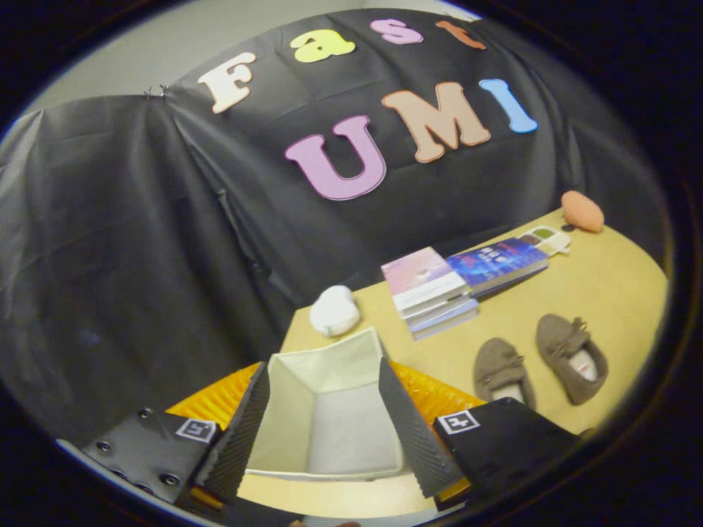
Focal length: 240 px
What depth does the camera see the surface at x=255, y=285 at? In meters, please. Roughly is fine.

0.86 meters from the camera.

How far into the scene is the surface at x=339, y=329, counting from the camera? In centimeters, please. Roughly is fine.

Its depth is about 61 centimeters.

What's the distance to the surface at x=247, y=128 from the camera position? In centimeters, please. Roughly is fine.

It's about 69 centimeters away.

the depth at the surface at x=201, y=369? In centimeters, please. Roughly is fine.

It's about 55 centimeters away.

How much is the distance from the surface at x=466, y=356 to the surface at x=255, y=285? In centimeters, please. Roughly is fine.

Somewhere around 76 centimeters.

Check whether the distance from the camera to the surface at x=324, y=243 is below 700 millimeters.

No.

